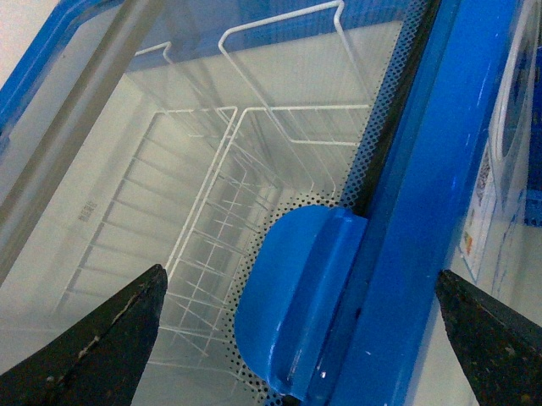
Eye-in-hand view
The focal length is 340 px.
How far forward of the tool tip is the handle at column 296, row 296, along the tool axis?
1.8 cm
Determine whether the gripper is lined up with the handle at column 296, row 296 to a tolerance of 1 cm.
No
